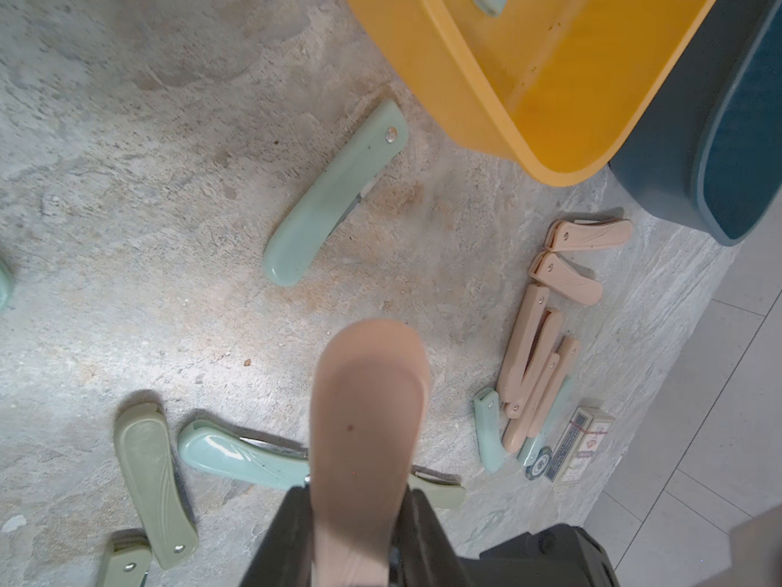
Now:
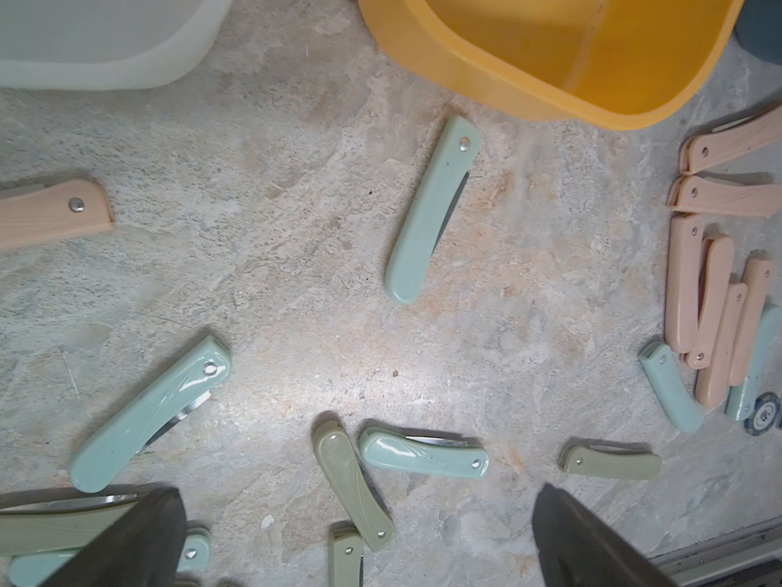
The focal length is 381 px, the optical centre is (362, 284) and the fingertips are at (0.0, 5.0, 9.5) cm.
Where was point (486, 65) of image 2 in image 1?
[454, 47]
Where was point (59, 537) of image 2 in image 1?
out of view
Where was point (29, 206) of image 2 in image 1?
out of view
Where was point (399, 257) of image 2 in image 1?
[288, 230]
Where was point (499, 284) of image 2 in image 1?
[381, 295]
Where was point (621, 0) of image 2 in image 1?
[550, 72]
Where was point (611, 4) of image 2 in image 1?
[542, 71]
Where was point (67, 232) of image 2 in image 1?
out of view
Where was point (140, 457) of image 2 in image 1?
out of view
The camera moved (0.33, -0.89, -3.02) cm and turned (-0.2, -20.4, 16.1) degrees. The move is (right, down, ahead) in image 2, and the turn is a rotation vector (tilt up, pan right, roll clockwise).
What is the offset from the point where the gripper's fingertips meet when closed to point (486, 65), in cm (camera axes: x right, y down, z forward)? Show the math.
Match in image 1: (454, 47)
Lens distortion: small
Without the rotation = (454, 47) rotated by (0.2, 20.4, -16.1) degrees = (531, -25)
Shift in y = -25 - 65 = -90 px
Pixels from centre = -25 - 284 = -309 px
Depth = (focal length * move down - pixels from centre * move ahead) / shift = (381 * (-0.89) - (-309) * (-3.02)) / (-90) = (-339.09 - 933.18) / (-90) = -1272.27 / (-90) = 14.1 cm
Right of the camera: about 4.6 cm
Down from the camera: about -7.6 cm
Offset = (right, down, depth) - fingertips = (4.6, -7.6, 14.1) - (0.0, 5.0, 9.5) = (4.6, -12.6, 4.6) cm
Is that point where the fingertips would close? no
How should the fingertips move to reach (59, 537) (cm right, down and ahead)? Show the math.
Match in image 1: out of view, so can't triangulate
Estimated depth: about 19.2 cm
Right of the camera: about -15.3 cm
Down from the camera: about 11.9 cm
Offset = (right, down, depth) - fingertips = (-15.3, 11.9, 19.2) - (0.0, 5.0, 9.5) = (-15.3, 6.9, 9.7) cm
Is that point where the fingertips would close? no
